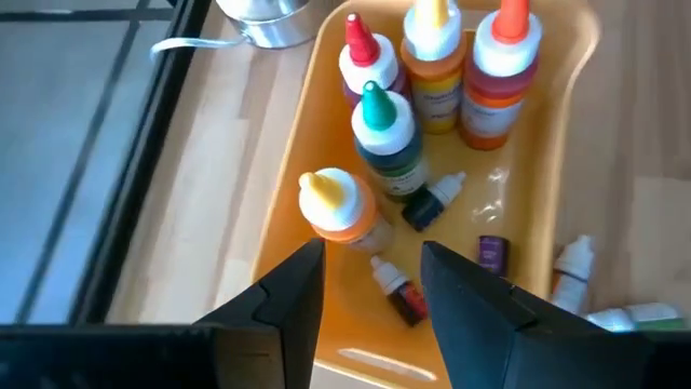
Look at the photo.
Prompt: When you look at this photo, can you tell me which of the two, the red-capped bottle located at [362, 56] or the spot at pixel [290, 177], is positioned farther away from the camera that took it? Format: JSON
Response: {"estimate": "spot at pixel [290, 177]"}

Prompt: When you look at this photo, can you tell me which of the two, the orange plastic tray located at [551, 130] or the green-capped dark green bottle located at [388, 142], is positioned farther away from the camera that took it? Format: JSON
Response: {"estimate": "orange plastic tray"}

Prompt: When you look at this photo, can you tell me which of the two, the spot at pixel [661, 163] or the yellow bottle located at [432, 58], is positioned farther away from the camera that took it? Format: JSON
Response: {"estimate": "spot at pixel [661, 163]"}

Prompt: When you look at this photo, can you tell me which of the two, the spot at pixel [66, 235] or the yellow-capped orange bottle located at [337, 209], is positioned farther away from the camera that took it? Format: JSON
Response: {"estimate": "spot at pixel [66, 235]"}

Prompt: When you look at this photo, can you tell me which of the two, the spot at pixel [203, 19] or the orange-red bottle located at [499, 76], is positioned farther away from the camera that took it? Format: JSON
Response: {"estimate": "spot at pixel [203, 19]"}

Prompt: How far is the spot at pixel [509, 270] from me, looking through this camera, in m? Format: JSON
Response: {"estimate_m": 0.214}

